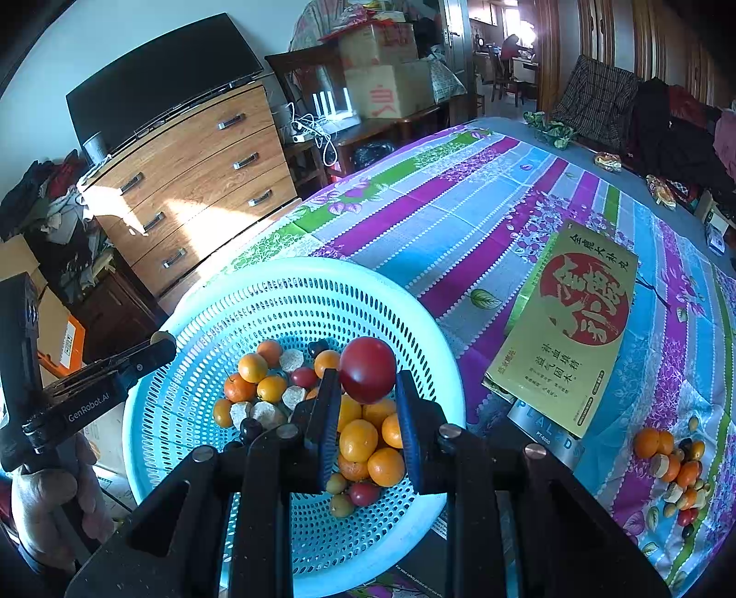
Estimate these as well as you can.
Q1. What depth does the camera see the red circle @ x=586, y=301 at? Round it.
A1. Maybe 23 centimetres.

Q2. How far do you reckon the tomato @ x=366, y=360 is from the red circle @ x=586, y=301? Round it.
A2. Best guess: 26 centimetres.

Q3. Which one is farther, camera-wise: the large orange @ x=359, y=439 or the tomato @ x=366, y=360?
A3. The large orange is farther.

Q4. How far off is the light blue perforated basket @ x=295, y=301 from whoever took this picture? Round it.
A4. I'd estimate 35 centimetres.

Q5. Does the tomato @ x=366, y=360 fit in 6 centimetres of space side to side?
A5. Yes.

